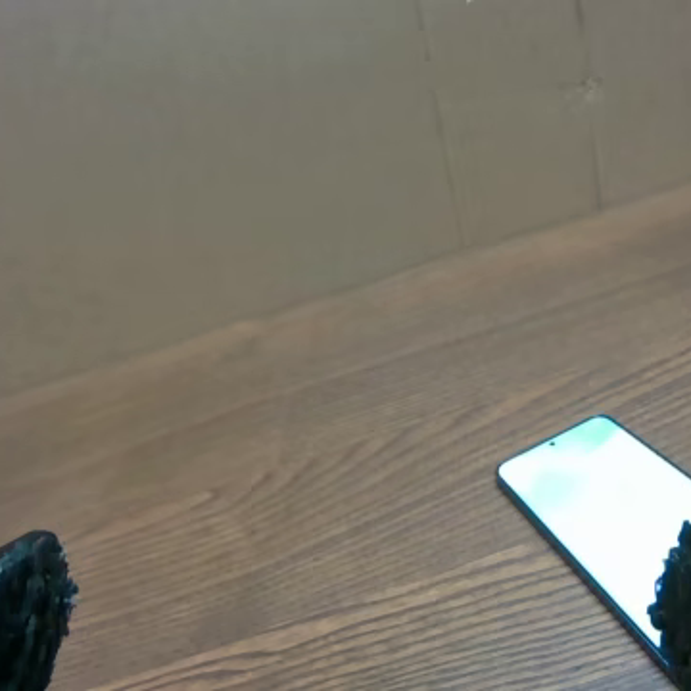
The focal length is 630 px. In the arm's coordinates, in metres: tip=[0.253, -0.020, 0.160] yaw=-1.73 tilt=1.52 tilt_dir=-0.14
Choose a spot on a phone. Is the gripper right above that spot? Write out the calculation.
Phone: pixel (601, 492)
Spot straight below the gripper: below the picture
Error right in the picture ≈ 0.075 m
Error up in the picture ≈ 0.169 m
Picture right, in the arm's axes = (cos(yaw), sin(yaw)) = (cos(-1.73), sin(-1.73)) = (-0.159, -0.987)
Picture up, in the arm's axes = (-sin(yaw), cos(yaw)) = (0.987, -0.159)
Move = error right × picture right + error up × picture up = 0.075 × (-0.159, -0.987) + 0.169 × (0.987, -0.159) = (0.155, -0.101) m
Target = tip + move = (0.253, -0.020) + (0.155, -0.101) = (0.408, -0.121) m
Length of the move = √(0.155² + (-0.101)²) = 0.185 m
Lined up (within 0.02 m)? 0.185 ≥ 0.02, so no
